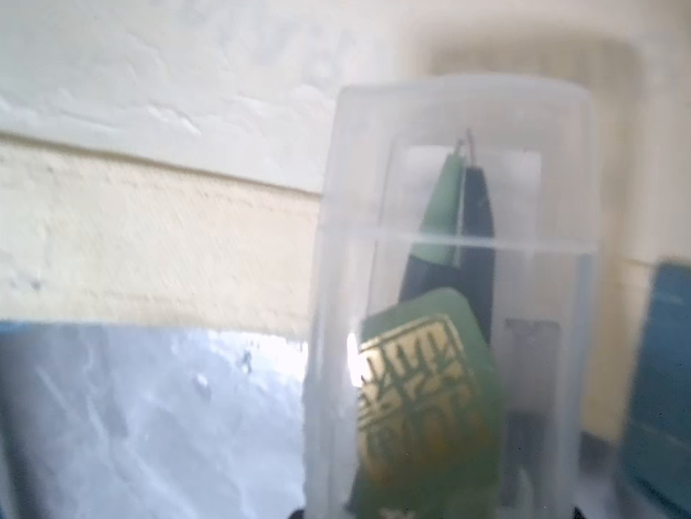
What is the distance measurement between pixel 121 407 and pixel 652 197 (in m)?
0.130

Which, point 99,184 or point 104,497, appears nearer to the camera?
point 99,184

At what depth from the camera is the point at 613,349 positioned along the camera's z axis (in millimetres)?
99

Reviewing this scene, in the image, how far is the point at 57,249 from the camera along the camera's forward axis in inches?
4.45

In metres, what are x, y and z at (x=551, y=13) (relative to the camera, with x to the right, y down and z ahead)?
(0.040, -0.044, 0.087)

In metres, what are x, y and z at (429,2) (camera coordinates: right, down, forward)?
(0.016, -0.045, 0.089)

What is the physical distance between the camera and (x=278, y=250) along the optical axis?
10.6 cm

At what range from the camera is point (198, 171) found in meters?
0.104

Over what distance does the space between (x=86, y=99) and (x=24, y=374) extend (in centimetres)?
6.7

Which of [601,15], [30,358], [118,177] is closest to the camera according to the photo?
[601,15]

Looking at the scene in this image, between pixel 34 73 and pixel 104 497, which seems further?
pixel 104 497

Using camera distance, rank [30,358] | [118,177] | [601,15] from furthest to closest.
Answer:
[30,358] > [118,177] > [601,15]

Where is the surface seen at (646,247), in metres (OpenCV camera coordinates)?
(0.064, -0.002, 0.093)

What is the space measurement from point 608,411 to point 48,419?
5.35 inches

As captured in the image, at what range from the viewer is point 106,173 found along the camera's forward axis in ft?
0.351

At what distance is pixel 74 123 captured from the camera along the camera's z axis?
10.5cm

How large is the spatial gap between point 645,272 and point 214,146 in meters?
0.093

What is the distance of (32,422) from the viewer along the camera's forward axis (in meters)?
0.132

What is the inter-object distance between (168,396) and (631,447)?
11.0 centimetres

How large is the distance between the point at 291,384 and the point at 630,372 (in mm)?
78

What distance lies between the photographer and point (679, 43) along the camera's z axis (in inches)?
3.27

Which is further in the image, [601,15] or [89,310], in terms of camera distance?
[89,310]

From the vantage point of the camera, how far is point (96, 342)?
12.3 cm
